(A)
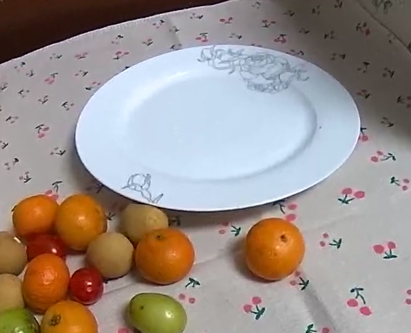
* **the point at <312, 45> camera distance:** 16.5 inches
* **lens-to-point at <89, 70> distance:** 16.7 inches
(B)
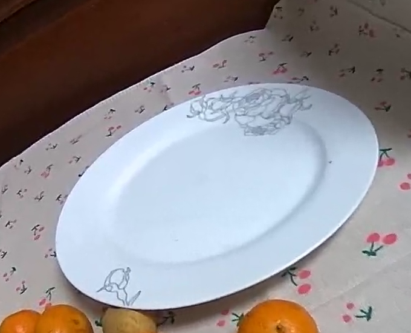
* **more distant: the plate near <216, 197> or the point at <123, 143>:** the point at <123, 143>
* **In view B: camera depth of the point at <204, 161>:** 11.9 inches
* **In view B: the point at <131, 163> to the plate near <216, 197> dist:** 3.5 inches
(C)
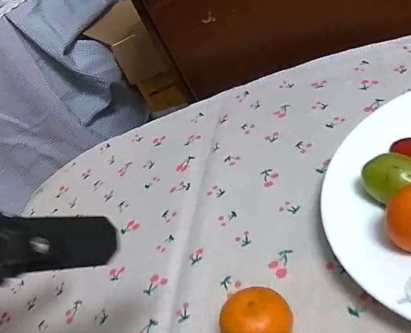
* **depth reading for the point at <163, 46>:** 19.0 inches
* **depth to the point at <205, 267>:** 10.1 inches
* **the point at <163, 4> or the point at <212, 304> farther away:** the point at <163, 4>
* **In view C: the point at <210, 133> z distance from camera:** 14.9 inches
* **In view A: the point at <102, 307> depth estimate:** 9.4 inches
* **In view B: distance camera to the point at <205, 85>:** 15.7 inches
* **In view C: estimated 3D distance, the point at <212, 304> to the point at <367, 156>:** 4.8 inches
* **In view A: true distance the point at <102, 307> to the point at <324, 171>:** 6.1 inches
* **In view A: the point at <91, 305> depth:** 9.4 inches
